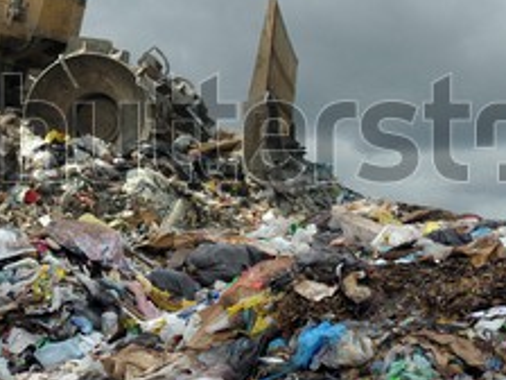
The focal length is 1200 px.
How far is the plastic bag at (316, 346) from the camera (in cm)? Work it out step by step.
Endpoints: (292, 367), (343, 323)
Real span ≈ 36.6 cm
Span in pixels = √((343 - 292)² + (367 - 323)²) = 67 px
Depth = focal length · real span / span in pixels = 1200 · 36.6 / 67 = 655.5 cm
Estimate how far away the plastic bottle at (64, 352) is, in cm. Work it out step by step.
Endpoints: (36, 360), (86, 342)
Real span ≈ 34.1 cm
Span in pixels = √((86 - 36)² + (360 - 342)²) = 53 px
Depth = focal length · real span / span in pixels = 1200 · 34.1 / 53 = 772.1 cm
